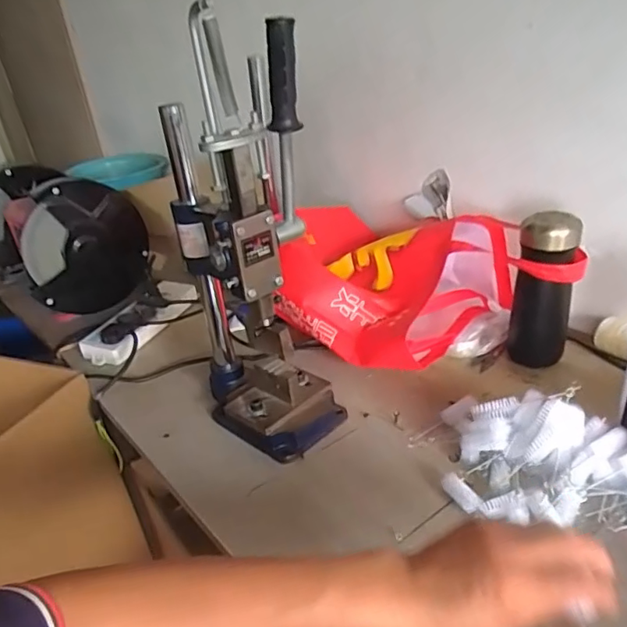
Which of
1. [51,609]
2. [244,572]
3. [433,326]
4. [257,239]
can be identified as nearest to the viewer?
[51,609]

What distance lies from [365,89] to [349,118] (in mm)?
79

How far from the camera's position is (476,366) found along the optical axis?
806 millimetres

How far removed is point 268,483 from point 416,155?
2.926 feet

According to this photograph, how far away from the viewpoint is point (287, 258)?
0.90 meters

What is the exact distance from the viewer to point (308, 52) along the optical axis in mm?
1082

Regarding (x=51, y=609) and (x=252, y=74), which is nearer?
(x=51, y=609)

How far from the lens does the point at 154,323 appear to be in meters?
0.93

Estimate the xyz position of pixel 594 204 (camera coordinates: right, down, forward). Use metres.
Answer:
(0.393, -0.151, 0.789)

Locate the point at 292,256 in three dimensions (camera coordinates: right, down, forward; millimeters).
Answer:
(-34, -90, 913)

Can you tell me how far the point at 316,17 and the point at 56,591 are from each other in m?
0.96

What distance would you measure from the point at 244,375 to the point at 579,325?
512mm

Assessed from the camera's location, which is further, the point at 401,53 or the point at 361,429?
the point at 401,53

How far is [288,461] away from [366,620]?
11.24 inches

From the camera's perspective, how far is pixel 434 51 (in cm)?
109.2

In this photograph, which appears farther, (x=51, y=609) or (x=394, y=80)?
(x=394, y=80)

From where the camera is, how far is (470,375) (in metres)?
0.79

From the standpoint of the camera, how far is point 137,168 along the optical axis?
194.9cm

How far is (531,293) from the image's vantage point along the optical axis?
0.75 metres

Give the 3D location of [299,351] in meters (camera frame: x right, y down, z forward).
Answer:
(-0.021, 0.061, 0.880)

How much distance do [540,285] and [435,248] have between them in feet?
0.49

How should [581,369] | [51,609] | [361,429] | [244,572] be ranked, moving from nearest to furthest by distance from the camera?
[51,609]
[244,572]
[361,429]
[581,369]

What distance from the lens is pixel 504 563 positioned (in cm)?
35.7
